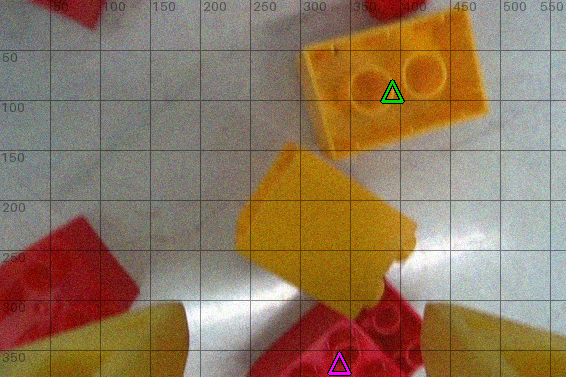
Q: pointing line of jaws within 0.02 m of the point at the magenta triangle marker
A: no
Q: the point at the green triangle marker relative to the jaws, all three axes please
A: right: 0.024 m, up: 0.042 m and forward: 0.044 m
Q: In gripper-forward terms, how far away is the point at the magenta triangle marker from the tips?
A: approximately 0.017 m
